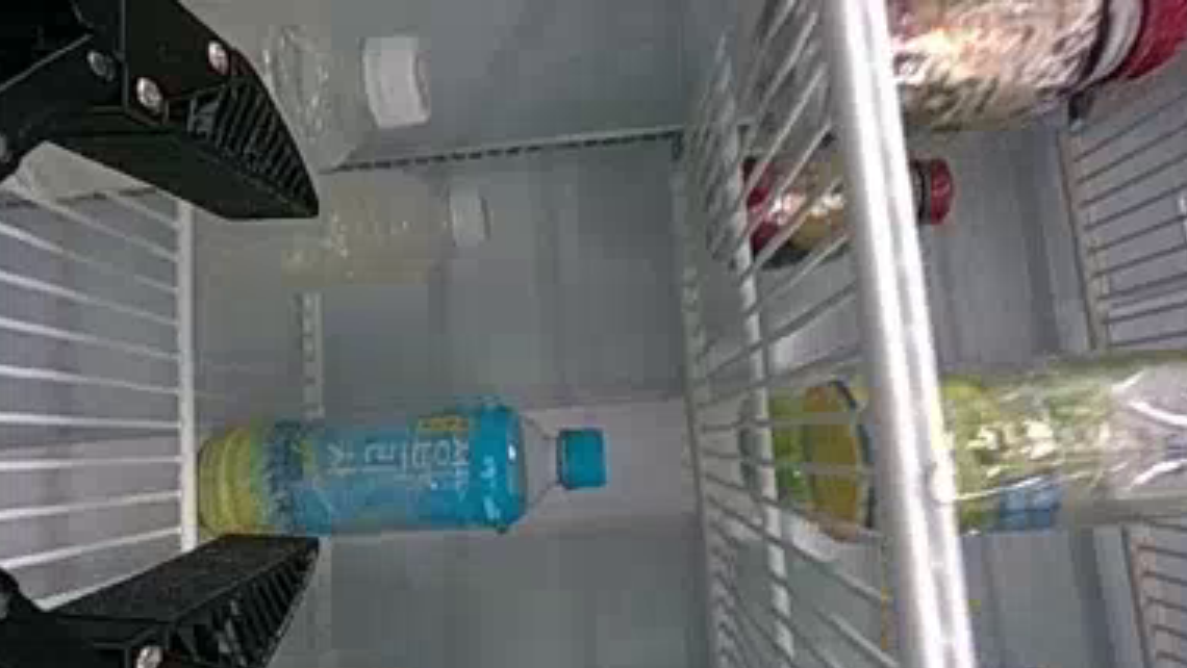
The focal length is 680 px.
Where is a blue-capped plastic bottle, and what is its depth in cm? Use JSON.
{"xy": [454, 469], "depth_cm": 32.1}
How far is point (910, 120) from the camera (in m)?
0.23
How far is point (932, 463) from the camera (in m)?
0.15
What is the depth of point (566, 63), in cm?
39.3
